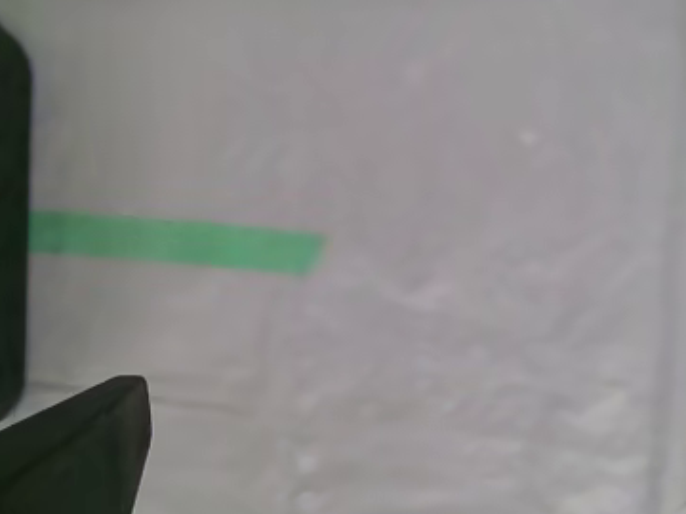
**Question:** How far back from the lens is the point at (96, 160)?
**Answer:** Close to 34 cm.

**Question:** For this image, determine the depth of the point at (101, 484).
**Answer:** Close to 9 cm.

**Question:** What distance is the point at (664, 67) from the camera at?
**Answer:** 34 cm, roughly.

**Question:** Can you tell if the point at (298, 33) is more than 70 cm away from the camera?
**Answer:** nope

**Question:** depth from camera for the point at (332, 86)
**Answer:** The camera is 34 cm from the point at (332, 86).

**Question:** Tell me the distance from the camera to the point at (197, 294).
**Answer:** Looks like 34 cm.

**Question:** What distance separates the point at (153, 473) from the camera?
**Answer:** That's 33 cm.

